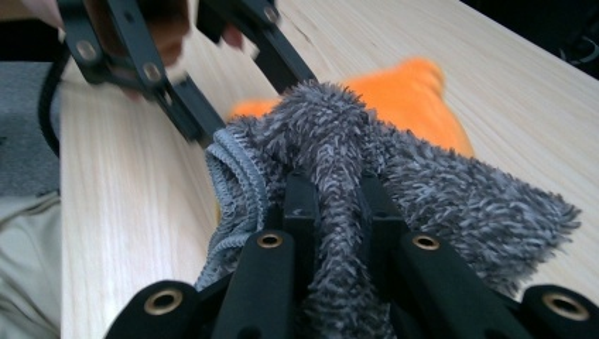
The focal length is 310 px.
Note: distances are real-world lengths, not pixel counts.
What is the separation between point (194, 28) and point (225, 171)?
30.7 cm

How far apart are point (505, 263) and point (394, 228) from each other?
0.135ft

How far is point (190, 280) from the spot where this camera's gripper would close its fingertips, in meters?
0.11

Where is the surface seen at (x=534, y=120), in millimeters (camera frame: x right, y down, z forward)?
(240, -51, 309)

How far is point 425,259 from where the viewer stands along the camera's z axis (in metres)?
0.07

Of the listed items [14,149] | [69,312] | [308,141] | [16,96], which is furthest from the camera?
[16,96]

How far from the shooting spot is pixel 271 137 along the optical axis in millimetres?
111

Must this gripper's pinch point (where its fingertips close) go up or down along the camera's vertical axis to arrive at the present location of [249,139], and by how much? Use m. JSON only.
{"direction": "up", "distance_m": 0.020}

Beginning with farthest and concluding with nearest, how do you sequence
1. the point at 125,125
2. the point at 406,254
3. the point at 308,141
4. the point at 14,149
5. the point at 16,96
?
the point at 16,96 → the point at 14,149 → the point at 125,125 → the point at 308,141 → the point at 406,254

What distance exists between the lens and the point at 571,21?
1.23m

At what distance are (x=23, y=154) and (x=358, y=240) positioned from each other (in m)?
1.40

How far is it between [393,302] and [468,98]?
31.5 cm

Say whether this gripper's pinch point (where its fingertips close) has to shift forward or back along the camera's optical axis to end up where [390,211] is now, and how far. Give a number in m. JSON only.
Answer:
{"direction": "back", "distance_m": 0.034}

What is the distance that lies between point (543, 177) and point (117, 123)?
355mm

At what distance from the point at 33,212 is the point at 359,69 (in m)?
0.35

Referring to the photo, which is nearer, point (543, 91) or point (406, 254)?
point (406, 254)

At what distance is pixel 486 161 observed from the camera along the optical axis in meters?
0.26

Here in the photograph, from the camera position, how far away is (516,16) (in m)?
1.27

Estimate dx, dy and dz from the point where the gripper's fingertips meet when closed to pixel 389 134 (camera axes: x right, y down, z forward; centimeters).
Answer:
(2.8, -2.3, 1.2)

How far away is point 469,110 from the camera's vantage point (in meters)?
0.31

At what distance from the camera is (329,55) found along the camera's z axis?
351 millimetres

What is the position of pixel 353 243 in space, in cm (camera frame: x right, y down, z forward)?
(1.5, 1.9, 8.1)

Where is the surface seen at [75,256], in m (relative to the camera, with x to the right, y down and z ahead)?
(-0.128, 0.049, 0.175)

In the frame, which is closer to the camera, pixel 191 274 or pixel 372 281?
pixel 372 281

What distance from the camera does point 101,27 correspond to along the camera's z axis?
0.413 ft

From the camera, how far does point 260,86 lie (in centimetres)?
29.7

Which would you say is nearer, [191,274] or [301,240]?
[301,240]
